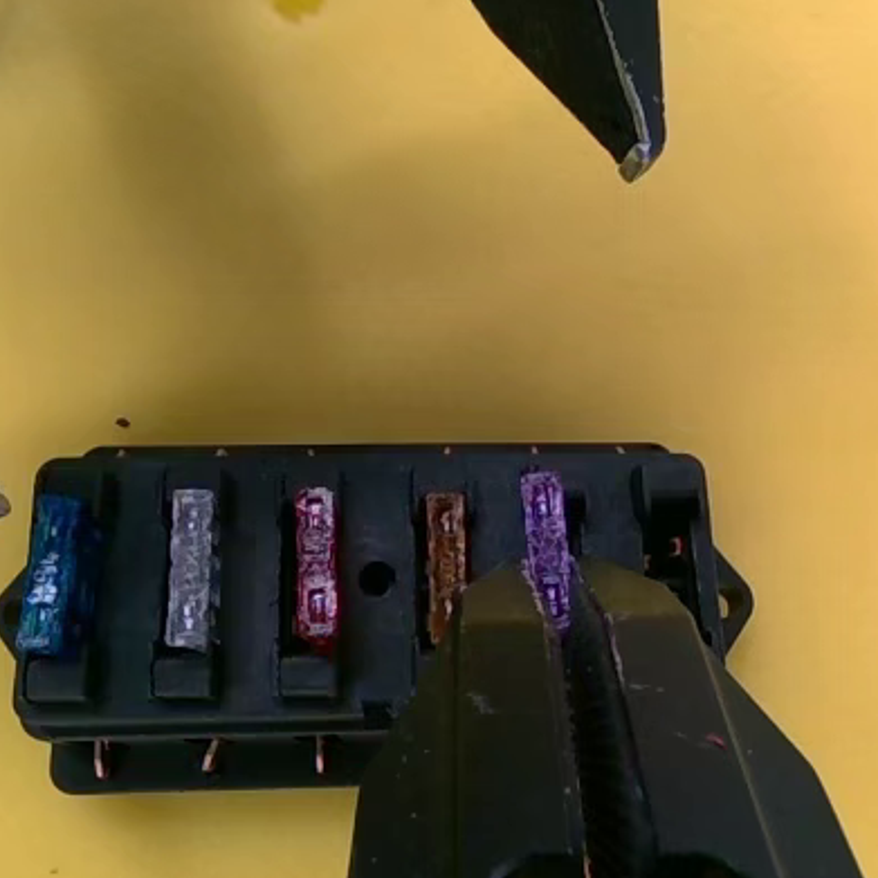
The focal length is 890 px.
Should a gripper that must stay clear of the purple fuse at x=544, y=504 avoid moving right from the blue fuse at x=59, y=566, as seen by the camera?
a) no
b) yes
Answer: b) yes
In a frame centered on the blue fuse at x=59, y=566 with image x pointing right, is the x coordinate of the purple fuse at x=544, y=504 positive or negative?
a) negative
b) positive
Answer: b) positive
